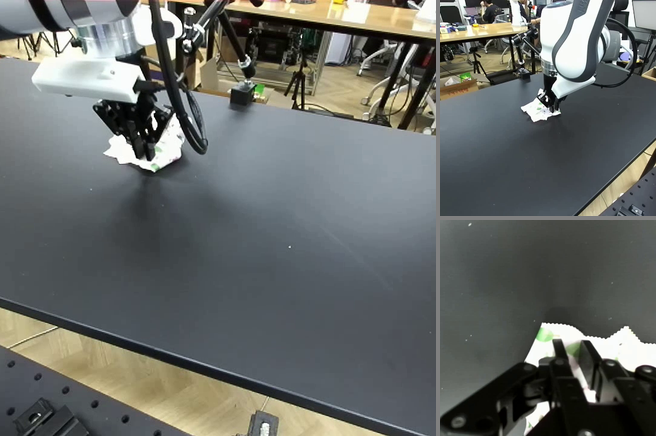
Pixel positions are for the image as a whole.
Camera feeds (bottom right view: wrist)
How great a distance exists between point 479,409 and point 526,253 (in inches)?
4.51

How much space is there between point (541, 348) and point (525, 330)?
0.85 inches

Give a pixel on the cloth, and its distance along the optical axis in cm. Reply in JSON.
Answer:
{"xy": [649, 355], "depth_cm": 19.7}

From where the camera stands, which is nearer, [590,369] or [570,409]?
[570,409]

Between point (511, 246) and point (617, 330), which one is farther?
point (617, 330)

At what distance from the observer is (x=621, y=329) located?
0.190 meters

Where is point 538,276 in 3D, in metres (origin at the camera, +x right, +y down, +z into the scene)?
(-0.007, -0.040, 0.168)

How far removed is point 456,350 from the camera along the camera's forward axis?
20.3 cm

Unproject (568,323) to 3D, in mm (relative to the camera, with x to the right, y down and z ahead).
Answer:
(18, -4, 187)

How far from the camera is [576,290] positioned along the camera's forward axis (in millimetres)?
173

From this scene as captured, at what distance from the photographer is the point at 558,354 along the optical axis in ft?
0.472

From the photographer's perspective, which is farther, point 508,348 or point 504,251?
point 508,348

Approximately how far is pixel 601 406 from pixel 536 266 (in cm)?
10.9

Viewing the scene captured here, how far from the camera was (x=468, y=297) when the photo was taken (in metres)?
0.177

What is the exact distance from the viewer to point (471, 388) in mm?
226

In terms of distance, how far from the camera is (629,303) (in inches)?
7.03

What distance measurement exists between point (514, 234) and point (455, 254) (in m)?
0.047

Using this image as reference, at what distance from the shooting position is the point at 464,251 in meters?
0.159
